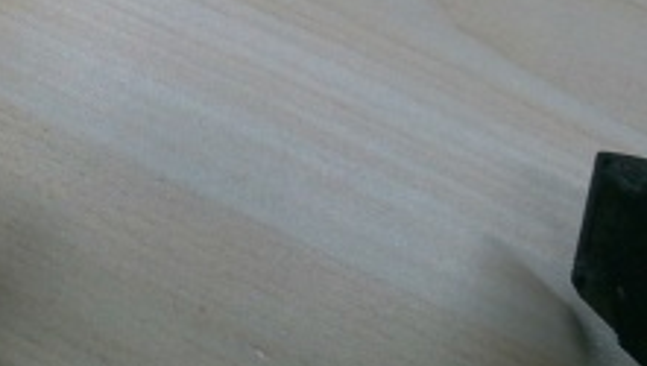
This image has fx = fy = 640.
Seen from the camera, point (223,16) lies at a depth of 0.119m.
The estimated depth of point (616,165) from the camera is 0.085m.
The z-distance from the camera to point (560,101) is 0.124m.
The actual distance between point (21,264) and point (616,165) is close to 0.083m.
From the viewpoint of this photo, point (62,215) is 0.098m away.
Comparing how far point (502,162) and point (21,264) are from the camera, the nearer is point (21,264).
